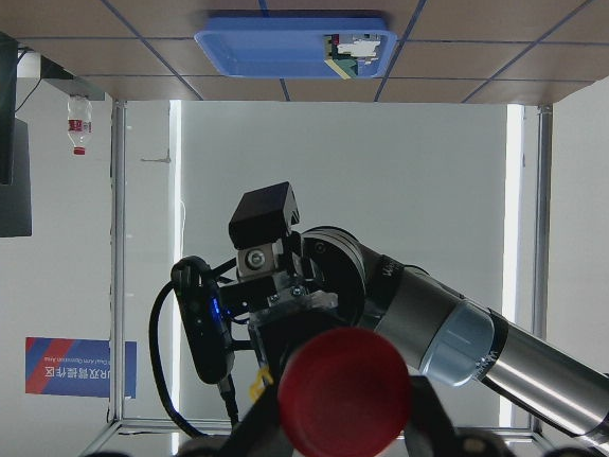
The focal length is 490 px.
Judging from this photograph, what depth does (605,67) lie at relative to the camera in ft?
3.332

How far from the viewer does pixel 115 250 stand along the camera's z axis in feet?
4.385

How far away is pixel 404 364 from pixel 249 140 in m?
2.354

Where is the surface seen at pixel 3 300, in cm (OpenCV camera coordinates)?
(-152.6, 36.6, 250.1)

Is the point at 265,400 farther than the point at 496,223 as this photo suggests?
No

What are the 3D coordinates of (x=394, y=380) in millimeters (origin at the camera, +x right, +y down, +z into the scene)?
(25, 43, 139)

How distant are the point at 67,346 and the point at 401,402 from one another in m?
2.711

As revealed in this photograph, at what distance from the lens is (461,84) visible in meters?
1.168

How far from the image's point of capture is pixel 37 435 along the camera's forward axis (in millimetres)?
2524

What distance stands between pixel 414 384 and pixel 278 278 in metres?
0.158

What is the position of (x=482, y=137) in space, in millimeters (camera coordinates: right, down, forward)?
(851, -436, 2353)

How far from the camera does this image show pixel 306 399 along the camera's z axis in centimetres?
13.5

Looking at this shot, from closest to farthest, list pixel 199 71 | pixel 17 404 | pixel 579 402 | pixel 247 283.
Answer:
pixel 247 283
pixel 579 402
pixel 199 71
pixel 17 404

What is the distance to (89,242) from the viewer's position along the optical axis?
2.466 m

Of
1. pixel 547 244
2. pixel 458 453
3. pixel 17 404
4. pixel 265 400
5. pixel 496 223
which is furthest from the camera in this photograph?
pixel 17 404

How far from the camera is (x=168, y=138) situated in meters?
2.451

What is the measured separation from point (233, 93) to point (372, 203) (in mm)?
1247

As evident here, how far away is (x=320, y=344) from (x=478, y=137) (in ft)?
7.902

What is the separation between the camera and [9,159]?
111.5 cm

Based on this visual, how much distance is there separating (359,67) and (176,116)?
1.698 metres

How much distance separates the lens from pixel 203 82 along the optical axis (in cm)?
117.6

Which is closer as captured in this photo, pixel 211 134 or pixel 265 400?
pixel 265 400

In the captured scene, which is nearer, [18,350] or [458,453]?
[458,453]
